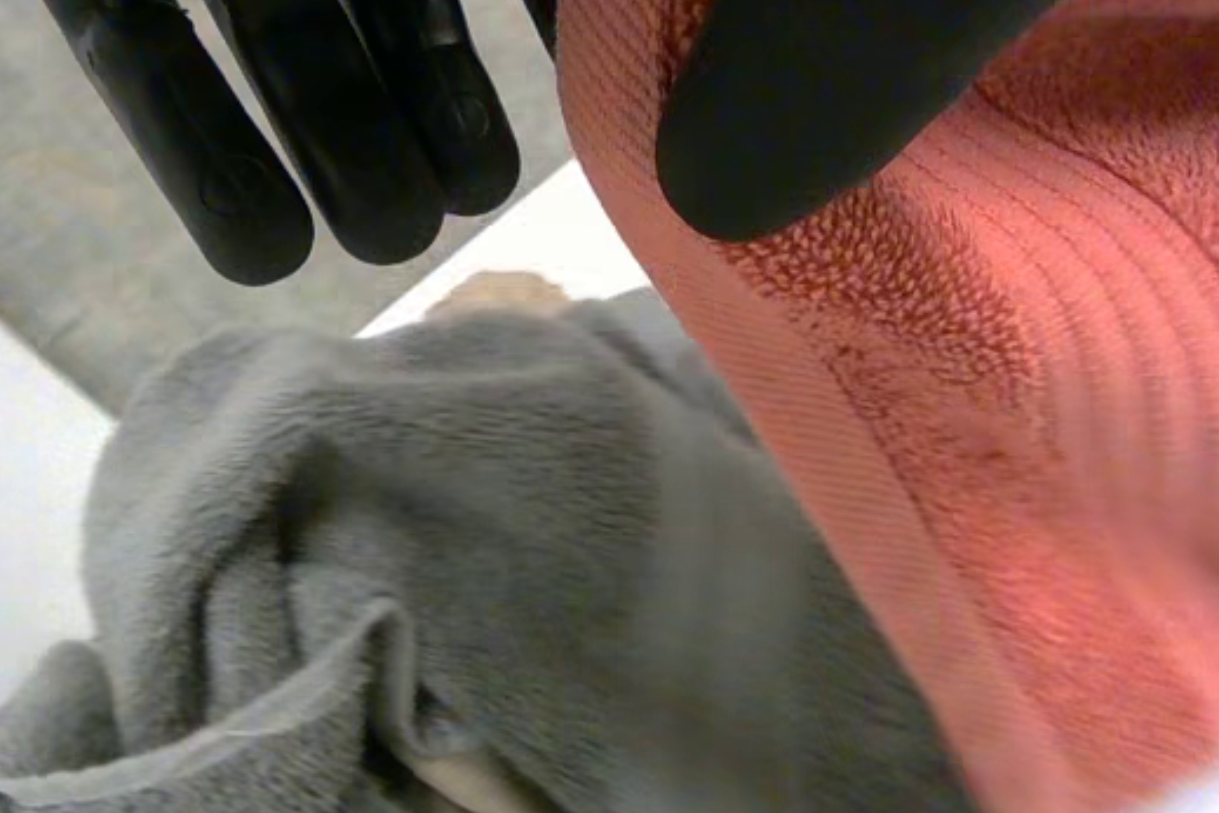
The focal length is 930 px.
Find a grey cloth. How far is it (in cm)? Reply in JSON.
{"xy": [513, 539], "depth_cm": 24.2}
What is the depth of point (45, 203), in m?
0.59
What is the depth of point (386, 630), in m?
0.22
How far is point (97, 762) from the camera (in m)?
0.24
